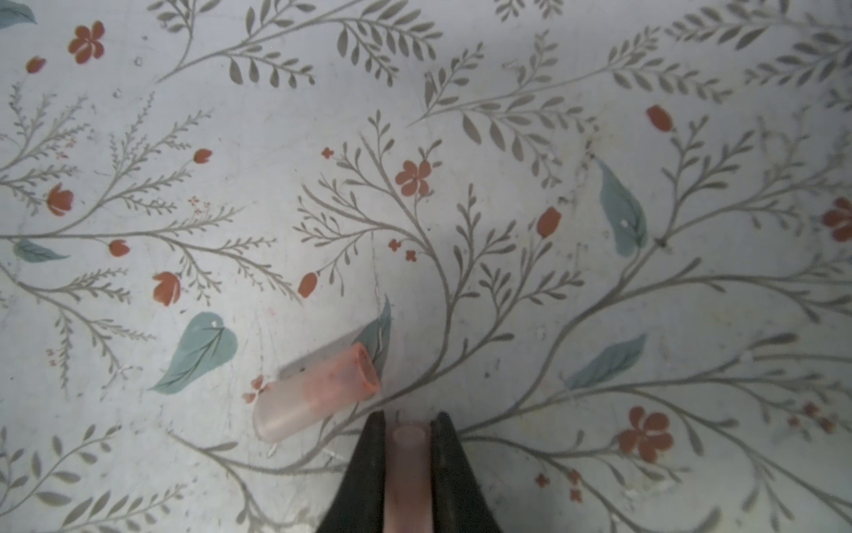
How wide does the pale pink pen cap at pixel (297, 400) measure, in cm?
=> 1.5 centimeters.
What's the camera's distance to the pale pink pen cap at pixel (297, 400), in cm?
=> 9.4 centimeters.
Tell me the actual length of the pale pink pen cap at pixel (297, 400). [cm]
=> 4.4 centimeters.
